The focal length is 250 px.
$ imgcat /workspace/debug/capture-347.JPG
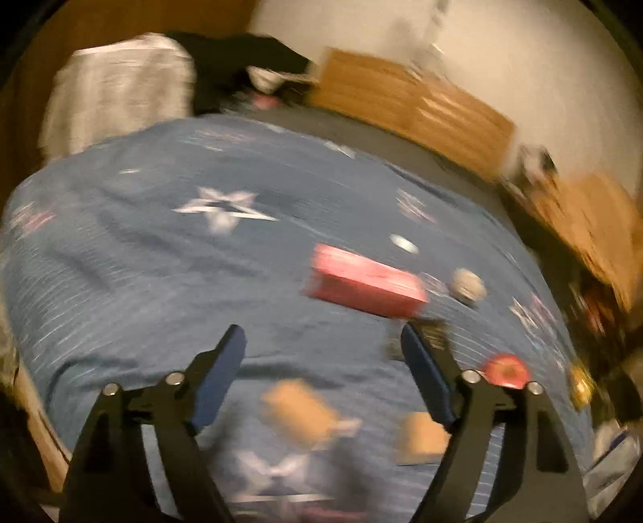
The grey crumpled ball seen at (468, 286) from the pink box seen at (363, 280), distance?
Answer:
Around 206 millimetres
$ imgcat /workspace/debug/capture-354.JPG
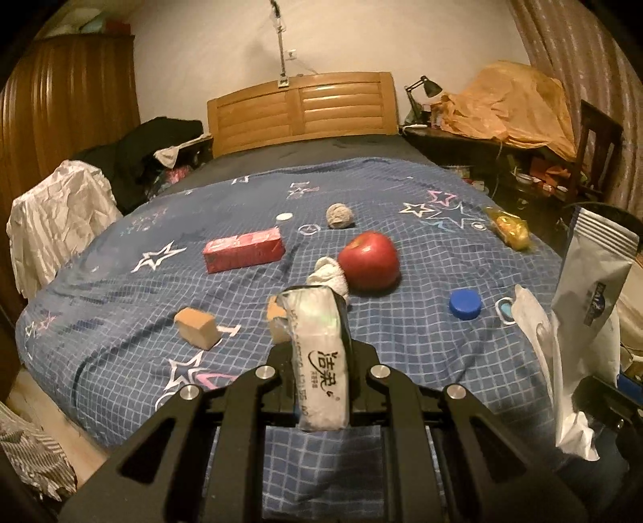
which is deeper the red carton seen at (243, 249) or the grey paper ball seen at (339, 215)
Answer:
The grey paper ball
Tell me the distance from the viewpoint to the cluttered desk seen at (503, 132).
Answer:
Around 981 millimetres
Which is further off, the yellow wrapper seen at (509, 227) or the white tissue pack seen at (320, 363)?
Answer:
The yellow wrapper
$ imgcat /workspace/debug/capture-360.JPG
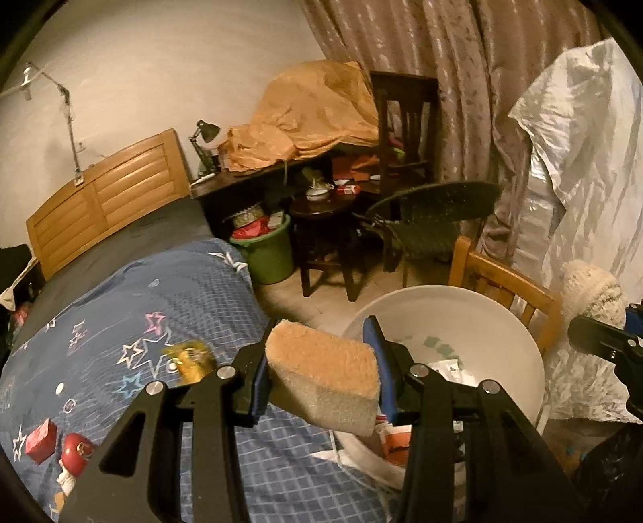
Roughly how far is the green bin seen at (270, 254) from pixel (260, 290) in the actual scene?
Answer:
Around 222 millimetres
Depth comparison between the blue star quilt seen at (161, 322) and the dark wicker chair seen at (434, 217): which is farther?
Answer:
The dark wicker chair
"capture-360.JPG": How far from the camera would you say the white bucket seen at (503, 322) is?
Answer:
Around 251 millimetres
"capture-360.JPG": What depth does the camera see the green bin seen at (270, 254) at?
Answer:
Around 1231 millimetres
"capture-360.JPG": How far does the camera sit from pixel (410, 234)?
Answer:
Around 949 millimetres
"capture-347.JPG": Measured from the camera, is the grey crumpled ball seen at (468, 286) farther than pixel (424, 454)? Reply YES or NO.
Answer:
YES
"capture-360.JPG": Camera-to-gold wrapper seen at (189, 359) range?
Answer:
Around 262 millimetres
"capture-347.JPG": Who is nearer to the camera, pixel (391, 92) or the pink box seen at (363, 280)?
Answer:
The pink box seen at (363, 280)
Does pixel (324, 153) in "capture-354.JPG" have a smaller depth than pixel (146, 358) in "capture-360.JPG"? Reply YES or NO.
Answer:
NO
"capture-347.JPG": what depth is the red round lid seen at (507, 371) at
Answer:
Around 201 millimetres
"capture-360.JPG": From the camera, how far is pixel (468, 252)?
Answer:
Around 395 millimetres
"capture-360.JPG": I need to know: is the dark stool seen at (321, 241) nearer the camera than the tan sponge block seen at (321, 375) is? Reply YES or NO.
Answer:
NO
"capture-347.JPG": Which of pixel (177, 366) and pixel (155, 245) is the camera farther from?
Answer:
Pixel (155, 245)
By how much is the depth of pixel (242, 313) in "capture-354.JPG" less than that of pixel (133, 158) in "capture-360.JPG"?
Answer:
916 millimetres
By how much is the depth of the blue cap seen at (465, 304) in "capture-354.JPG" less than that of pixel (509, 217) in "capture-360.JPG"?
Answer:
538 millimetres
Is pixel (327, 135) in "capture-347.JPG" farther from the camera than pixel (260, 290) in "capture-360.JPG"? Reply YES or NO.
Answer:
NO
